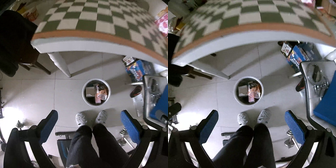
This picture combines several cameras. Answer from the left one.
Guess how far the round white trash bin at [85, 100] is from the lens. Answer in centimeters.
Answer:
Roughly 63.6 cm.
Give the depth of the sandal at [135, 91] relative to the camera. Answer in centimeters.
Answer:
Roughly 90.0 cm.
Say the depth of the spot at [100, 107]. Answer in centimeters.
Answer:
Roughly 88.3 cm.
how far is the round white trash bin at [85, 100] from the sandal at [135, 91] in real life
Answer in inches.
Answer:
Roughly 29.2 in.
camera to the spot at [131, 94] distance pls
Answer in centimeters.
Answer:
Roughly 90.3 cm.
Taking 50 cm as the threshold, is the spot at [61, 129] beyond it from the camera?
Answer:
Yes.
